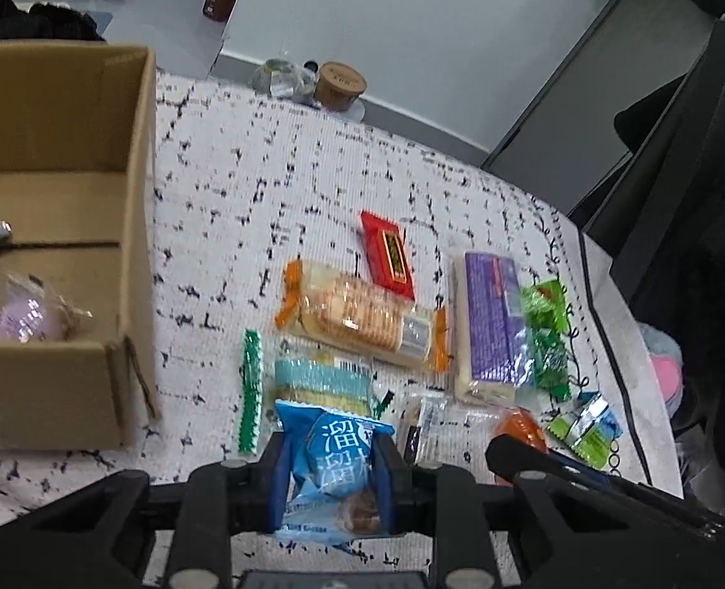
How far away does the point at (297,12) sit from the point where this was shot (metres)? 1.111
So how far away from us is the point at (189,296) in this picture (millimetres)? 252
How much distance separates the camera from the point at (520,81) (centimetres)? 127.5
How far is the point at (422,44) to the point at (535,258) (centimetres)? 105.1
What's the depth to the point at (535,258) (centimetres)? 39.5
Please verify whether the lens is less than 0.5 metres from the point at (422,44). No
